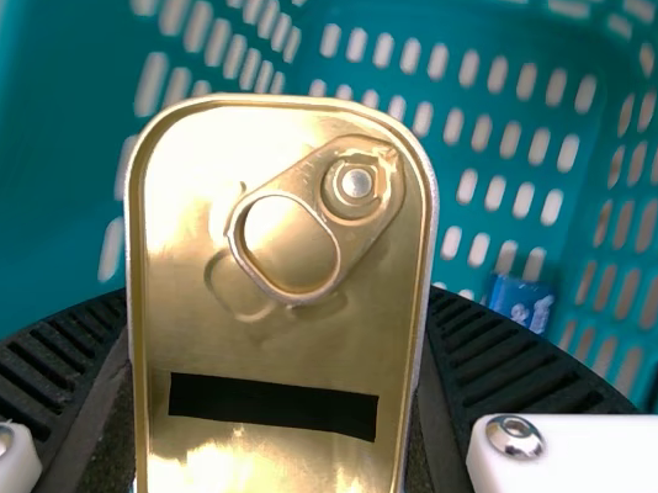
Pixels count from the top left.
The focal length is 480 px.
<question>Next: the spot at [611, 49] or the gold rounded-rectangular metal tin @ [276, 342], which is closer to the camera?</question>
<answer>gold rounded-rectangular metal tin @ [276, 342]</answer>
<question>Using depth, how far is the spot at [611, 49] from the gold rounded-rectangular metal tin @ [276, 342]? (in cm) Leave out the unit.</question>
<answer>29</answer>
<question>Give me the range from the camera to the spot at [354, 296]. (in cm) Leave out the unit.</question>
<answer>9</answer>
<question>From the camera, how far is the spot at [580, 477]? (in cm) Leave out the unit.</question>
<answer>6</answer>
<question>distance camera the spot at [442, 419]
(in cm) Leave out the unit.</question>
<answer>8</answer>
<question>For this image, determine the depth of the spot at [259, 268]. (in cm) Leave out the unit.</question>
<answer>9</answer>
